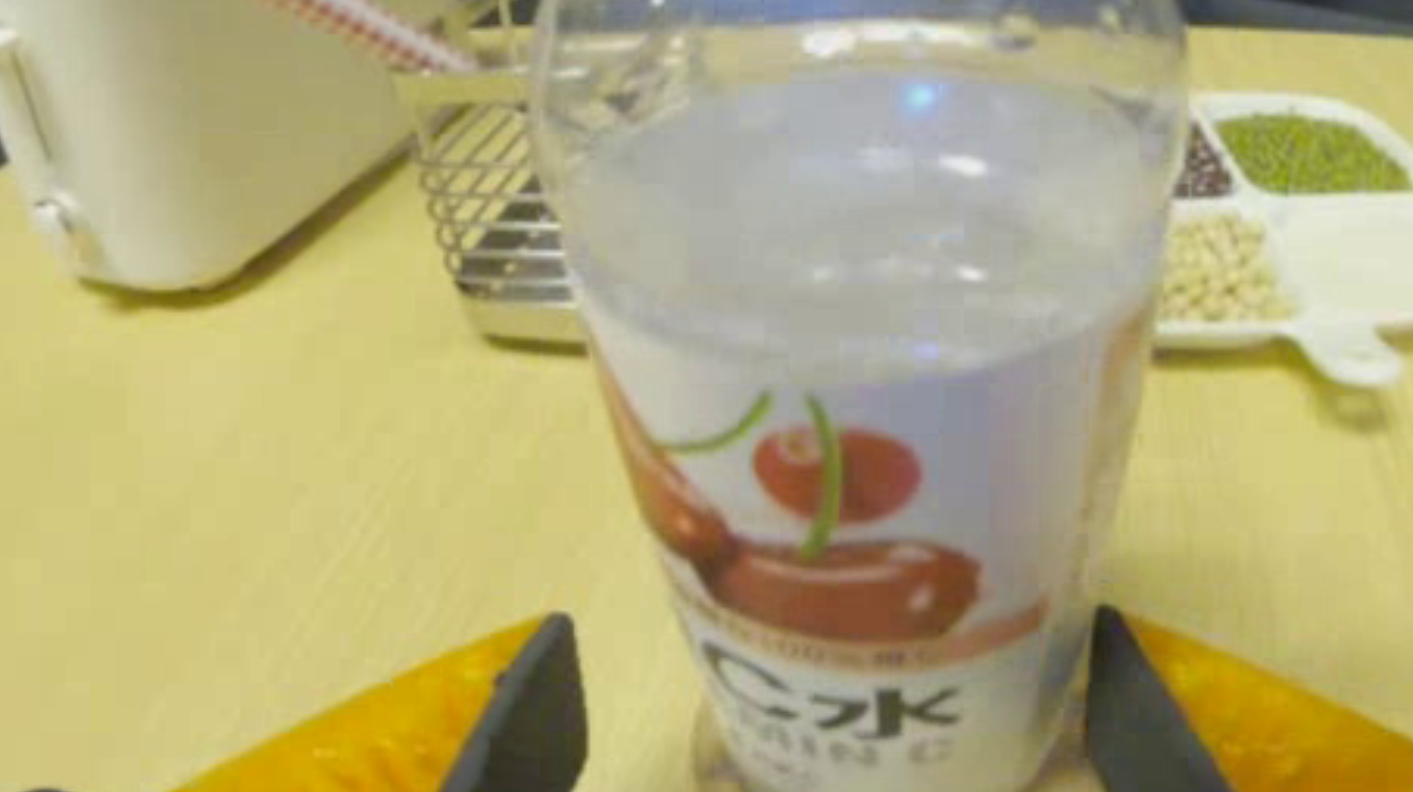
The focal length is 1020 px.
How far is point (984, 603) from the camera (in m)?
0.10
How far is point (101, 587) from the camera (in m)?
0.20
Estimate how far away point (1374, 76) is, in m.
0.46
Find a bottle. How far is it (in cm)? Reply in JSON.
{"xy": [859, 42], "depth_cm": 7.9}
